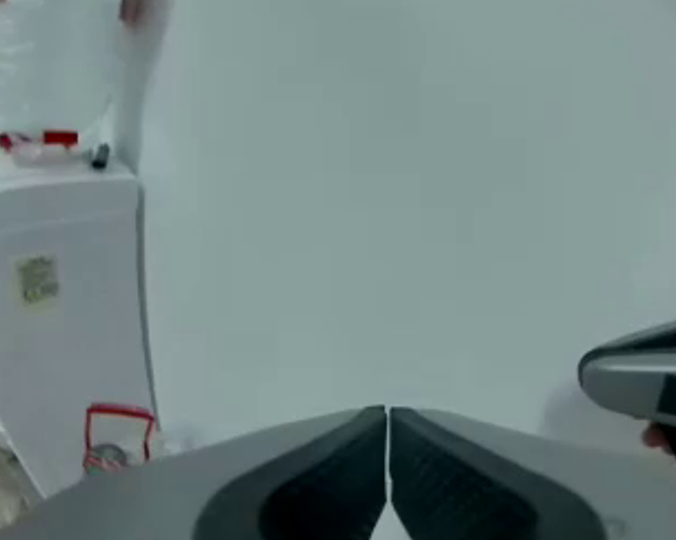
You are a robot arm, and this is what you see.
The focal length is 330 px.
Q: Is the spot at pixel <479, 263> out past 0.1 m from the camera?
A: Yes.
